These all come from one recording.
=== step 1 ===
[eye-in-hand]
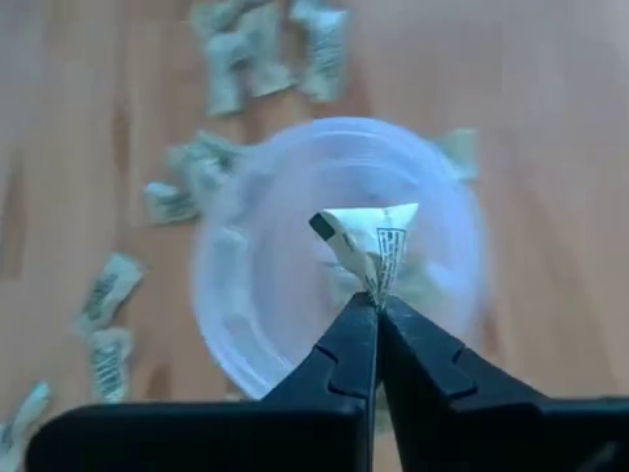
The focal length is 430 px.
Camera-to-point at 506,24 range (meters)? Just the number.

0.239

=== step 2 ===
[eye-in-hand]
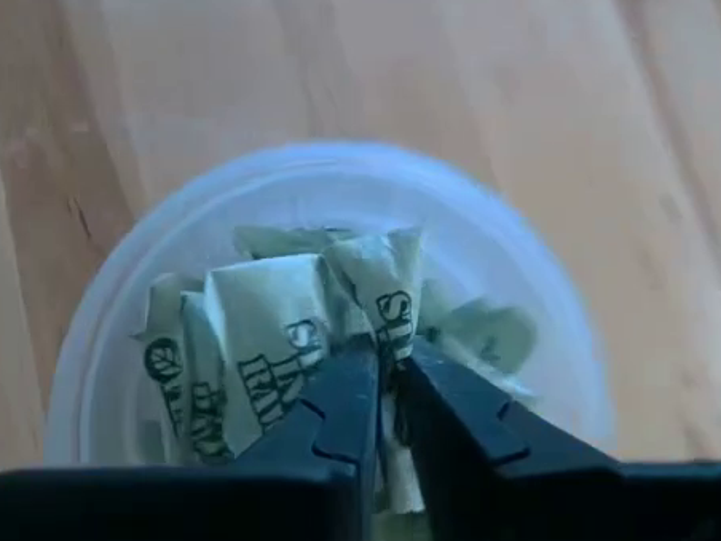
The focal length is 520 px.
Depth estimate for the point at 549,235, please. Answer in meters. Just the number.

0.212

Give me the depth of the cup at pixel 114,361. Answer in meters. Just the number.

0.098

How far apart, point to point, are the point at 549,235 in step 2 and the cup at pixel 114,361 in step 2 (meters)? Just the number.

0.171

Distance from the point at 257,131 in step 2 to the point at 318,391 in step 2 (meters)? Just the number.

0.139

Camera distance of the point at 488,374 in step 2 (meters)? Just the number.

0.105

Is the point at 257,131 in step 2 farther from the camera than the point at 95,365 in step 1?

No

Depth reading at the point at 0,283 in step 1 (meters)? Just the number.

0.326

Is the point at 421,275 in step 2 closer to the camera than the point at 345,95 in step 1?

Yes

